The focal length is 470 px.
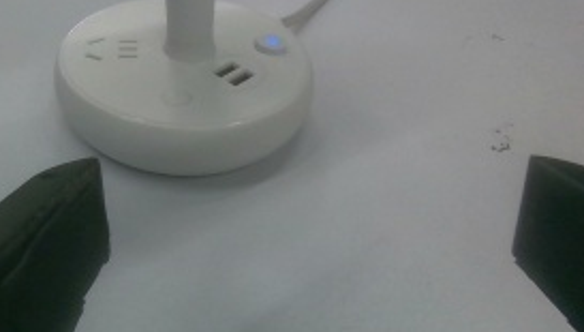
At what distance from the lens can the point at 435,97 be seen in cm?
27.0

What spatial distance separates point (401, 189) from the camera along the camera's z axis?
211mm

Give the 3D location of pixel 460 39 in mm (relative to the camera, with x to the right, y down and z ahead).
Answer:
(117, -88, 326)

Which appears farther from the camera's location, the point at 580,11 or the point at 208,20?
the point at 580,11

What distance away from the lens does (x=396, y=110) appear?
0.835ft

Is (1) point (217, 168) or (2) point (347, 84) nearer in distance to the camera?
(1) point (217, 168)

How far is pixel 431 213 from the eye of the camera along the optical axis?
0.670 ft

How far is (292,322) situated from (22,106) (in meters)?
0.160

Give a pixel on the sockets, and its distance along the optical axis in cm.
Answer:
[234, 76], 20.2 cm

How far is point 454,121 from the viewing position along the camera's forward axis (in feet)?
0.838

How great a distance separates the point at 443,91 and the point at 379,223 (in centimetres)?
11.8

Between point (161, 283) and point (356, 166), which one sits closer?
point (161, 283)

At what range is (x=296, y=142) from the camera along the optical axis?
22.2 centimetres

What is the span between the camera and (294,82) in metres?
0.207

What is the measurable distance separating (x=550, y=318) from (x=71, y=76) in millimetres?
205

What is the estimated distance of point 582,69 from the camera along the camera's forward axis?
0.322 metres

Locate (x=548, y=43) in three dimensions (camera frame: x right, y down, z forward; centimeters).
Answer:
(18.6, -8.9, 34.4)
